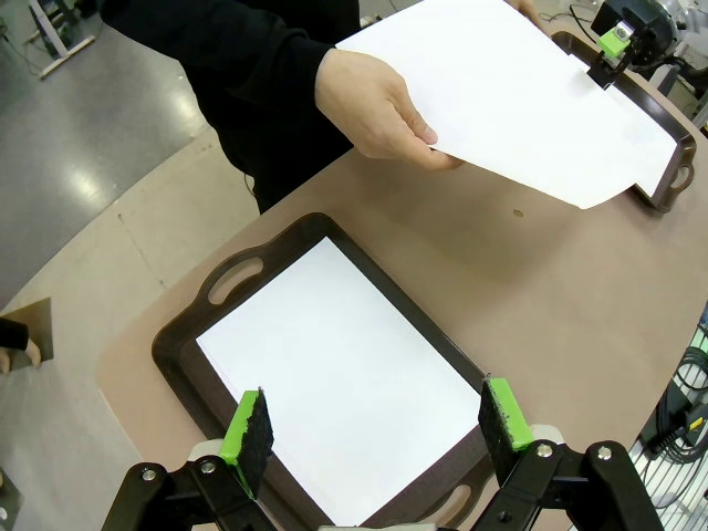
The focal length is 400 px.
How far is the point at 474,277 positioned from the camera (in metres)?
0.510

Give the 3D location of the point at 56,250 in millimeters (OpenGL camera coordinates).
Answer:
(-1392, 84, -1542)

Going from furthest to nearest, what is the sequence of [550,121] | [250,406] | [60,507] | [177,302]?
[60,507], [177,302], [550,121], [250,406]

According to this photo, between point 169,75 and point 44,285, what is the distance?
1.311 metres

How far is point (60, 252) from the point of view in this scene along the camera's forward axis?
5.042 ft

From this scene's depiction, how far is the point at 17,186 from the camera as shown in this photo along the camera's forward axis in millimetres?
1702

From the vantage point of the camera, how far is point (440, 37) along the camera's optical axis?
0.346m

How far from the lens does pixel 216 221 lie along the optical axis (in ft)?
5.131

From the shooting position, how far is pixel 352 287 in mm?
500

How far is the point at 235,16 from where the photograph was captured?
1.099ft

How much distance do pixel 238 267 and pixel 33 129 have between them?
8.080 ft

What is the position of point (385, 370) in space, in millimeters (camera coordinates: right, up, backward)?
(43, -121, -465)

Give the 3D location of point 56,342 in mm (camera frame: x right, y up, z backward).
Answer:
(-1269, -321, -1384)

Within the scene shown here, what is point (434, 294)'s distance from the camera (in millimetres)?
503

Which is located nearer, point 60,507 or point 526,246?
point 526,246

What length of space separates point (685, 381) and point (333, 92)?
82.6 cm

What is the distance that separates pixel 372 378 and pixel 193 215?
1357 millimetres

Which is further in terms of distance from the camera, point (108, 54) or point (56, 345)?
point (108, 54)

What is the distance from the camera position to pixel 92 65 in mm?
2024

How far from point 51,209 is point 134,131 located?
60.0 cm

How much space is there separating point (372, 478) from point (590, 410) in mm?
300

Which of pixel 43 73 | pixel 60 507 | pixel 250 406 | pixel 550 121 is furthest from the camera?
pixel 43 73
